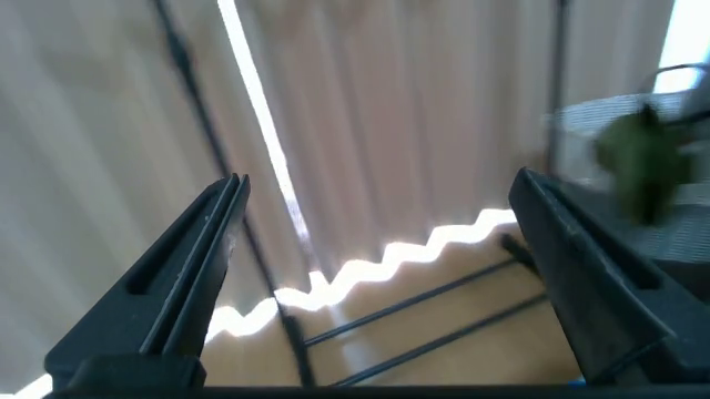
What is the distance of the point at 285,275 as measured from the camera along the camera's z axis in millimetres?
1135

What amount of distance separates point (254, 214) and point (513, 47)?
891 mm

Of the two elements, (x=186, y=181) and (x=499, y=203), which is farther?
(x=499, y=203)

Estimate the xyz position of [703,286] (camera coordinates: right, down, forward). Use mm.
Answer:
(810, 208, 823)

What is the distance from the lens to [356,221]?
3.697 ft

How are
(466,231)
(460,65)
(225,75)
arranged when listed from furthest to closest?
(466,231)
(460,65)
(225,75)

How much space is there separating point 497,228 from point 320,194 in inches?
25.81

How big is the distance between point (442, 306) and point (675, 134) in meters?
0.665

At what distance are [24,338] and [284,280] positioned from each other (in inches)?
27.96

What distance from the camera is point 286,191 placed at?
1001 mm

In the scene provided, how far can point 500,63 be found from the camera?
1061mm

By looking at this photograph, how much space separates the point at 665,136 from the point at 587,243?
0.750 m

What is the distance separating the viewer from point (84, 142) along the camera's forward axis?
2.660 ft

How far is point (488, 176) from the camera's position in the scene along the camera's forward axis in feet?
3.999

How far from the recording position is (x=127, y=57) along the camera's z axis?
29.79 inches

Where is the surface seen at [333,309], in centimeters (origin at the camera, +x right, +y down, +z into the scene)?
(-5.4, 34.7, 110.6)

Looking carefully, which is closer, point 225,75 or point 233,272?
point 225,75

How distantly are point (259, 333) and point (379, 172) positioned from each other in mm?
602

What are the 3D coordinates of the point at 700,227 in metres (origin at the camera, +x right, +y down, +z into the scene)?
(0.736, 0.067, 0.754)

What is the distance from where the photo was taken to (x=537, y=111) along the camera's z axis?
1.170 m

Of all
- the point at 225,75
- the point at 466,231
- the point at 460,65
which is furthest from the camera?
the point at 466,231

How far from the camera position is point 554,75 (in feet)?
3.737

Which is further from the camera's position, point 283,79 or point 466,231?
point 466,231
